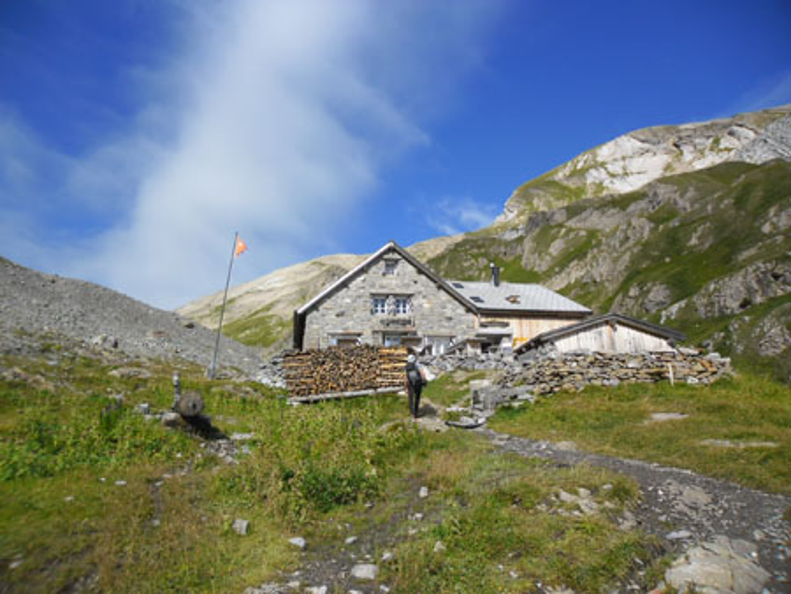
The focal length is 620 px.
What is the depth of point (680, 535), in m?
5.41
